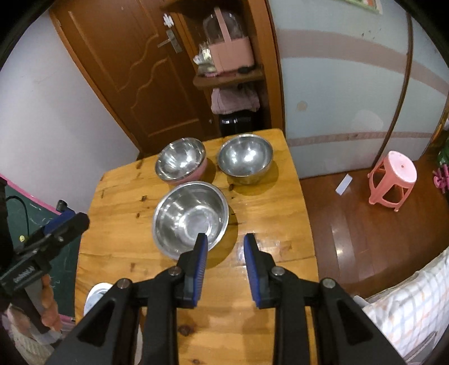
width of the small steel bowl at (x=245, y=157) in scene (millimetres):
110
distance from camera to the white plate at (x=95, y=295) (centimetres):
27.7
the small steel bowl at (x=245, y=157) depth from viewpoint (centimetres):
35.2
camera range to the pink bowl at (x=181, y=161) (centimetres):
39.2
